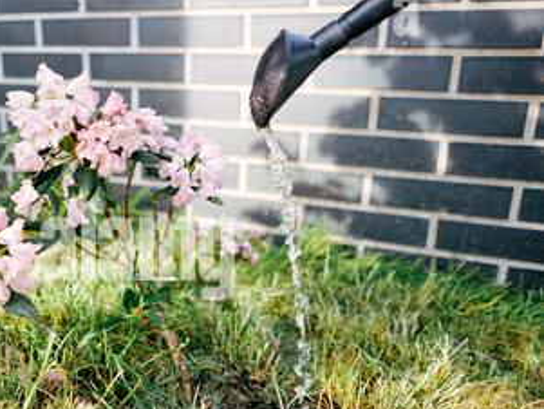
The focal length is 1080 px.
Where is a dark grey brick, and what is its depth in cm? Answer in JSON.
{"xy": [454, 116], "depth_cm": 157.4}
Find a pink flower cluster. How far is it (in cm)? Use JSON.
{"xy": [105, 136], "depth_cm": 121.2}
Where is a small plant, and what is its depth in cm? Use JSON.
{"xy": [49, 190], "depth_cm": 127.3}
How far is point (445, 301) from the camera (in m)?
1.55
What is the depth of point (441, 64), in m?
1.56
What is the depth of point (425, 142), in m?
1.60
